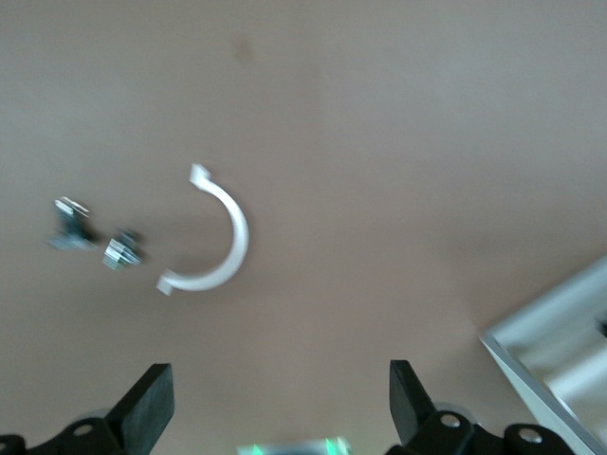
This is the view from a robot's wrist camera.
<question>Pixel 574,249 is how far from the camera? Roughly is fine.</question>
<answer>I'd estimate 22 in.</answer>
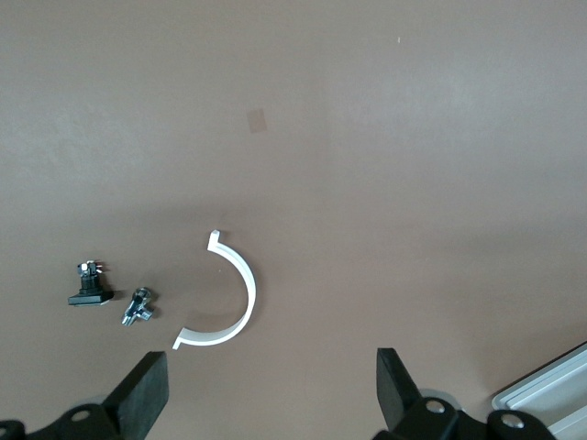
<question>Pixel 414,420 is how far from the camera? Roughly is fine.</question>
<answer>I'd estimate 4 in.</answer>
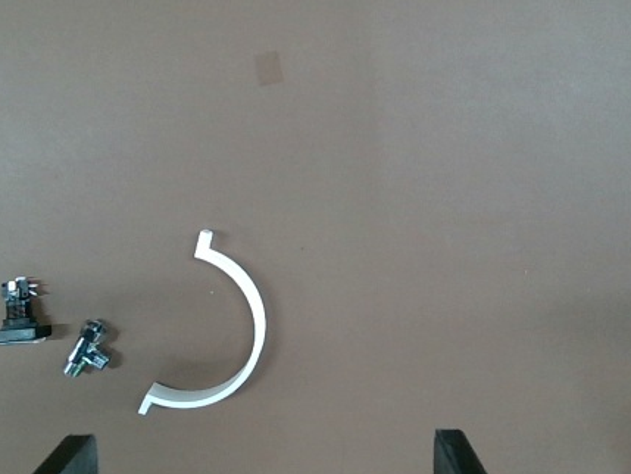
<question>Pixel 525,256 is how far from the camera? Roughly is fine.</question>
<answer>I'd estimate 22 in.</answer>
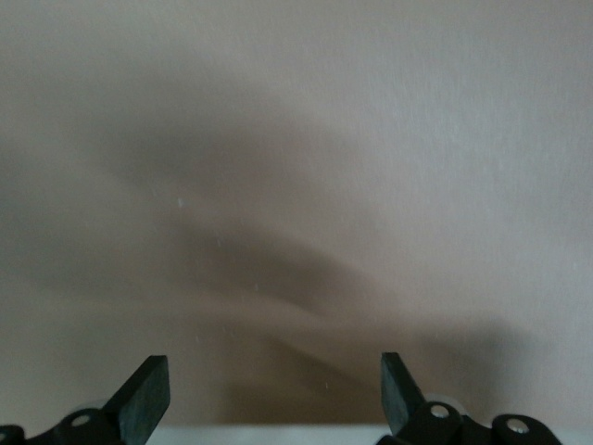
<question>Pixel 570,252 is how far from the camera? Roughly is fine.</question>
<answer>I'd estimate 7 in.</answer>
